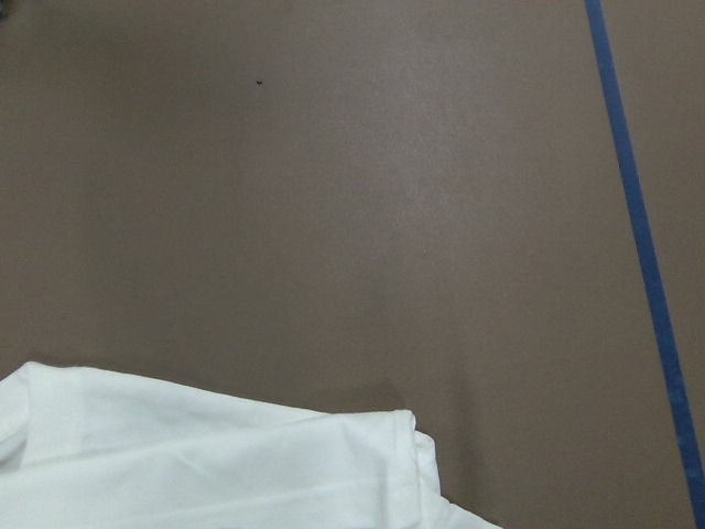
What is the depth value of the spot at pixel (301, 41) in mm? Answer in a sentence.
It's about 321mm away.
Find the distance between the spot at pixel (80, 278) and the camera. Use mm. Tell me briefly.
About 283mm.
What's the depth of the spot at pixel (527, 23) in this frame in mm? Tell me briefly.
Roughly 325mm.
Tell me the distance between the spot at pixel (673, 43) and the spot at pixel (80, 278). Use mm. Answer in a sentence.
That's roughly 386mm.
Find the real distance, not the image one, between the spot at pixel (301, 41) and the spot at pixel (527, 23). Use mm. Tell me briefly.
Roughly 144mm in a straight line.
Depth reading at the spot at pixel (208, 271) in mm? Tell me briefly.
Looks like 285mm.
Depth to the spot at pixel (673, 43), please. Use mm. Tell me briefly.
322mm or so.
